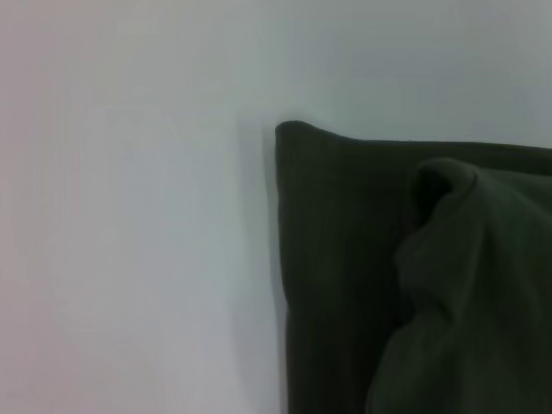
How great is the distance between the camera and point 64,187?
0.194 meters

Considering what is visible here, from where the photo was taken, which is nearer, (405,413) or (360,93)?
(405,413)

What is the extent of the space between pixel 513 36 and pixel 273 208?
0.148 m

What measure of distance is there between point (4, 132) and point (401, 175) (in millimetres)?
136

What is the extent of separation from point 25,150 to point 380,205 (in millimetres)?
120

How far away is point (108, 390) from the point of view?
180 mm

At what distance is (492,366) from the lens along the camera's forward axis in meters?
0.189

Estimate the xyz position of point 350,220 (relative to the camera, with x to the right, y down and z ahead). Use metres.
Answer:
(0.026, 0.005, 0.216)

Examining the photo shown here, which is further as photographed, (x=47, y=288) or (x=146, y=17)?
(x=146, y=17)

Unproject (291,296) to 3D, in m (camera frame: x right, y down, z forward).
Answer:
(0.005, 0.030, 0.203)

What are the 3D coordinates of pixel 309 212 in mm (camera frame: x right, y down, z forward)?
(12, 2, 213)

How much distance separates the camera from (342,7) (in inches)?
9.96

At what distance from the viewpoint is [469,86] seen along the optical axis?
0.860ft

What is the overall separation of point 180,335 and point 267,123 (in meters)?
0.082

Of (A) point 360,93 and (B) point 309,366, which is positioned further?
(A) point 360,93

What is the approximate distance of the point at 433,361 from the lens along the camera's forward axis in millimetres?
181

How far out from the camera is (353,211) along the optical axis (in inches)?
8.58

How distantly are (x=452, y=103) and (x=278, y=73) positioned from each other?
0.249 feet

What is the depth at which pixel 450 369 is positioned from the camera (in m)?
0.183

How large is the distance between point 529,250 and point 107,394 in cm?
13.3

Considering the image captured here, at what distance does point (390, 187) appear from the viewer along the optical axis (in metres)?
0.225
